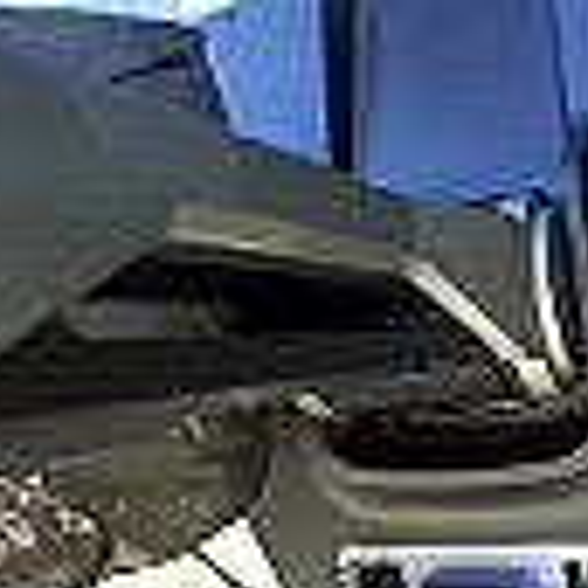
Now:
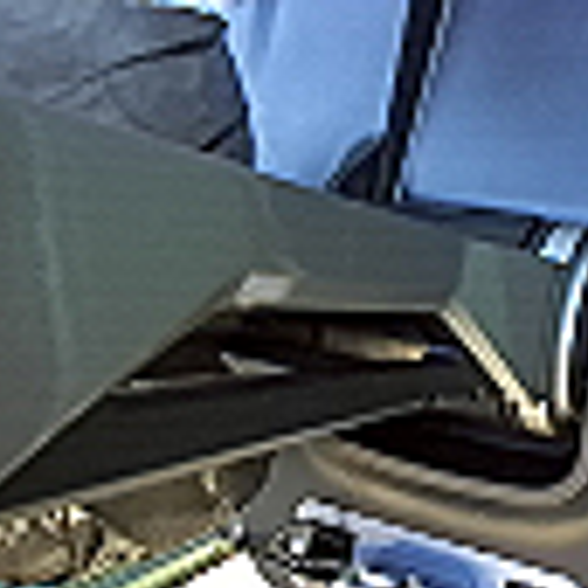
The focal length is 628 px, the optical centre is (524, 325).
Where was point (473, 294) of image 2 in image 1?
[432, 246]
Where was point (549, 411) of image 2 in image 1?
[550, 369]
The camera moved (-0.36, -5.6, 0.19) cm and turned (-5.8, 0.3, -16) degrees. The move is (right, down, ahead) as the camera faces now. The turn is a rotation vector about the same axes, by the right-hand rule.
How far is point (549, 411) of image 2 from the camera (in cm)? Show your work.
Same point in image 1: (550, 369)
Lens distortion: small
Corrected for the turn = (550, 369) rotated by (5.8, -0.3, 16) degrees = (542, 311)
Shift in y = 311 - 411 = -100 px
Pixels from centre = 311 - 325 = -14 px
Depth = (focal length * move down - pixels from centre * move ahead) / shift = (628 * (-5.6) - (-14) * 0.19) / (-100) = (-3516.8 - (-2.66)) / (-100) = -3514.14 / (-100) = 35.1 cm
